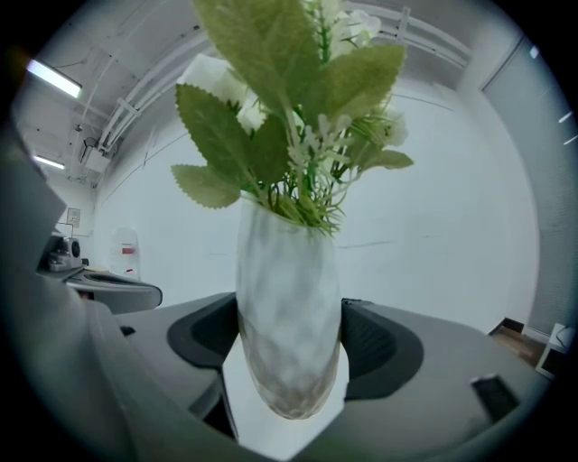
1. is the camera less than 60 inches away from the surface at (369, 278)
yes
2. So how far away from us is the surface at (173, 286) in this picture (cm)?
83.4 centimetres
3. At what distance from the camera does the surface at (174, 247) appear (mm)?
872 millimetres
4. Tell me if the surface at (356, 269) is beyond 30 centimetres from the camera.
yes
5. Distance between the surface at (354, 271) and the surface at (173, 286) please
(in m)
1.272 metres
